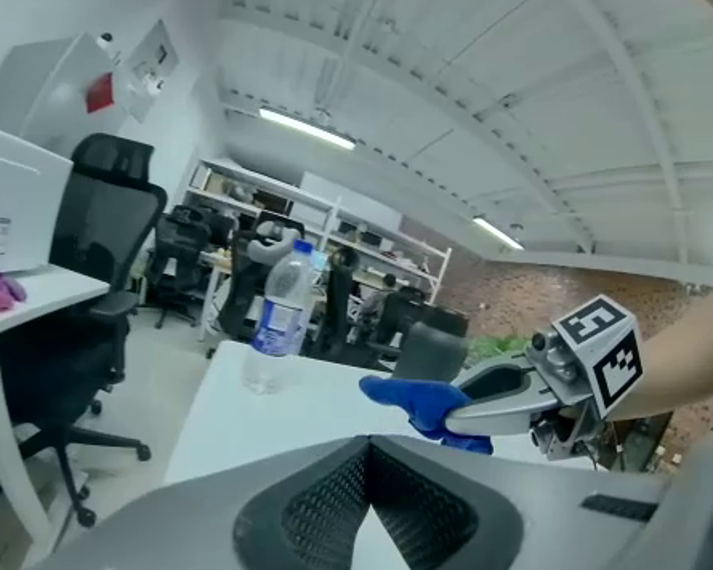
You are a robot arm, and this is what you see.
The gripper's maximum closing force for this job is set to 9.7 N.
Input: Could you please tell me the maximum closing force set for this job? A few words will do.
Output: 9.7 N
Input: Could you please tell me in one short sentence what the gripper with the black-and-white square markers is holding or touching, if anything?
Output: It is holding a blue item that looks like a piece of fabric or a glove.
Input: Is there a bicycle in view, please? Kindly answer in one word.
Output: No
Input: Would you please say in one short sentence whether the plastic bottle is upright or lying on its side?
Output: The plastic bottle is standing upright.
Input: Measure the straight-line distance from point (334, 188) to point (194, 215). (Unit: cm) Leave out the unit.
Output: 251
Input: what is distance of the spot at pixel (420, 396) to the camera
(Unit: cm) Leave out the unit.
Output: 19
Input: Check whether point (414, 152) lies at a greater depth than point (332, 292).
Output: yes
